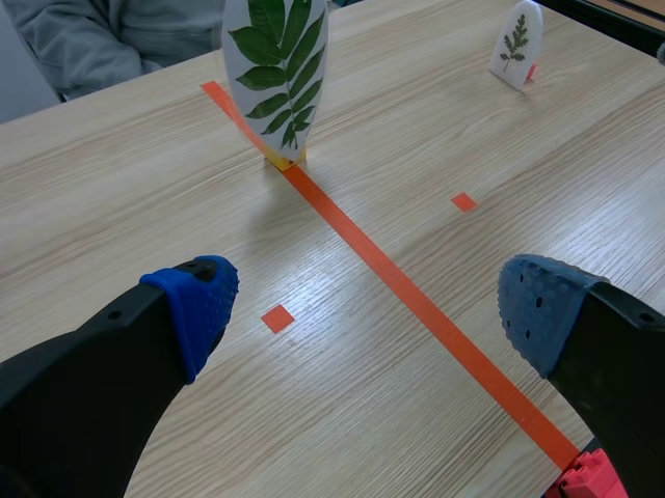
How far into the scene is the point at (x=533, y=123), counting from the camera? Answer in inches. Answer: Estimated at 19.0 inches.
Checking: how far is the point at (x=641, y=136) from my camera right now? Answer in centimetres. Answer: It's 47.2 centimetres away.
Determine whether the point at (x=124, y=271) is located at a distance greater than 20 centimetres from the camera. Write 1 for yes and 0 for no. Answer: 1
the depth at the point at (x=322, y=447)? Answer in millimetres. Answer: The point at (x=322, y=447) sits about 278 millimetres away.
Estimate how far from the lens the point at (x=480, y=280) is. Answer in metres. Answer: 0.357 metres, roughly.
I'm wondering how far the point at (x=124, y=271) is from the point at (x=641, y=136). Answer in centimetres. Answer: roughly 57.7 centimetres
